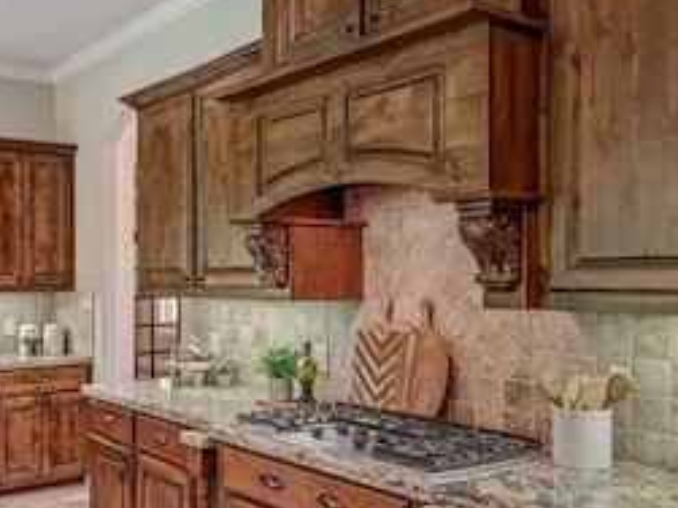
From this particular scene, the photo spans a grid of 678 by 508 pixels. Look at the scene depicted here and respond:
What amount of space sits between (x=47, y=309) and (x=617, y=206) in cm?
500

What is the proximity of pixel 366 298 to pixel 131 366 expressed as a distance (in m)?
2.81

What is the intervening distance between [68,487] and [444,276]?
374 centimetres

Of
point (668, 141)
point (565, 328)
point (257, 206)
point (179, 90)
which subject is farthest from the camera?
point (179, 90)

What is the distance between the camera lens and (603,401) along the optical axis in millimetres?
2461

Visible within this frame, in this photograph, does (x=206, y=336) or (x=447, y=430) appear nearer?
(x=447, y=430)

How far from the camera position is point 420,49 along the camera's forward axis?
2707 mm

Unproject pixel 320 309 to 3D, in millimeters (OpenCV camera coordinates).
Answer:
(-95, 254, 3835)

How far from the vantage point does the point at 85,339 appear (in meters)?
6.05

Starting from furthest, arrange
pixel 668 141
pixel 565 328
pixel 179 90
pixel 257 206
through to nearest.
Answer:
pixel 179 90
pixel 257 206
pixel 565 328
pixel 668 141

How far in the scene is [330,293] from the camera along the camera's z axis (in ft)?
11.7

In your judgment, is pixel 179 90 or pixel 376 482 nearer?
pixel 376 482

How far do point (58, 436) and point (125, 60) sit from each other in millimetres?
2578

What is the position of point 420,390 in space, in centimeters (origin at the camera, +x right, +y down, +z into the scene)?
(29, 51, 320)

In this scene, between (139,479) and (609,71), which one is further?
(139,479)

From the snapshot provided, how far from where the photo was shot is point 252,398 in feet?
12.6

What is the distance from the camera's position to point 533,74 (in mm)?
2594

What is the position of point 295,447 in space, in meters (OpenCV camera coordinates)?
(-0.14, 0.62, 2.69)

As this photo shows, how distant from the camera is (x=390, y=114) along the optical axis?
280cm

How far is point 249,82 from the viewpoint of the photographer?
3.29 meters

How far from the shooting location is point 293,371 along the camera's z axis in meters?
3.70

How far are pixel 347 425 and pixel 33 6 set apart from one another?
11.2 ft

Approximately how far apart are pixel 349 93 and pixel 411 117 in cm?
31
